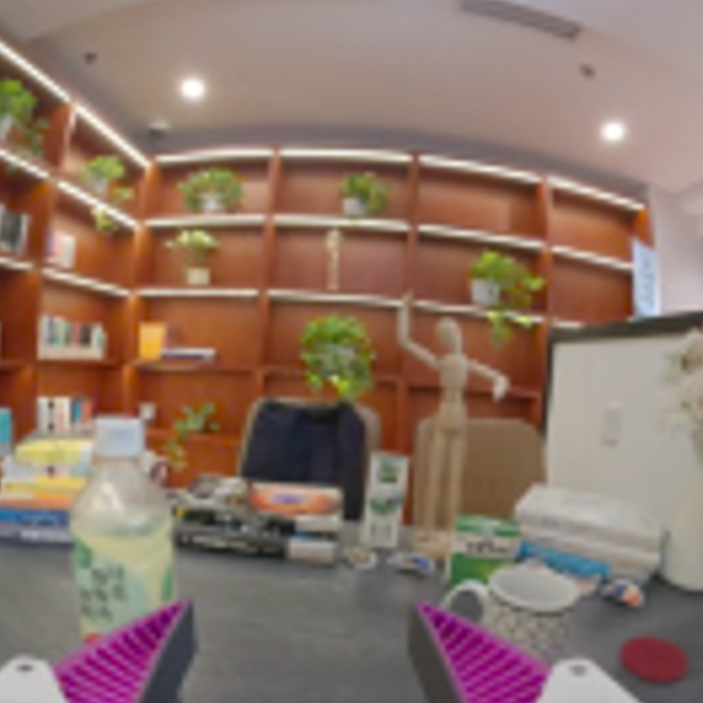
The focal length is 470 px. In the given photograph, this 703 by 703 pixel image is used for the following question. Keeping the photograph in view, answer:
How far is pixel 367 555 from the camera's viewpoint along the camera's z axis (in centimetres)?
57.0

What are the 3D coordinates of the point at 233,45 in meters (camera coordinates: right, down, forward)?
(-0.480, -1.443, 1.765)

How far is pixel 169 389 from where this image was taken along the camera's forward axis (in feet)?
9.069

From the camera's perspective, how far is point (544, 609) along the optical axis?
279mm

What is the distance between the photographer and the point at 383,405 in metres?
2.630

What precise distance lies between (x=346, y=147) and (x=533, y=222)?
1.208 m

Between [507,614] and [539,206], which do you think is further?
[539,206]

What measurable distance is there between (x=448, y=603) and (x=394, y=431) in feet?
7.475

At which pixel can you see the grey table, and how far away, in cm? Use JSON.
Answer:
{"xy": [297, 684], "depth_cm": 28.9}

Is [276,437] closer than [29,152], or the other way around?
[276,437]

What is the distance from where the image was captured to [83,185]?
7.112ft

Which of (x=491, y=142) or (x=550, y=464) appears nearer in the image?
(x=550, y=464)

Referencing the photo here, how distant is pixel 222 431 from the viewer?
107.92 inches

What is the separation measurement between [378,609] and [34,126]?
6.792 ft

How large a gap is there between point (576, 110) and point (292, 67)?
1.433m

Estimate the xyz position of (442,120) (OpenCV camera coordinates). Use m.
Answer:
(0.538, -1.314, 2.381)

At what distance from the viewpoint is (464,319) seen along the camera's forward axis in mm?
2651

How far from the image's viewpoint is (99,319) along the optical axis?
2.635 meters
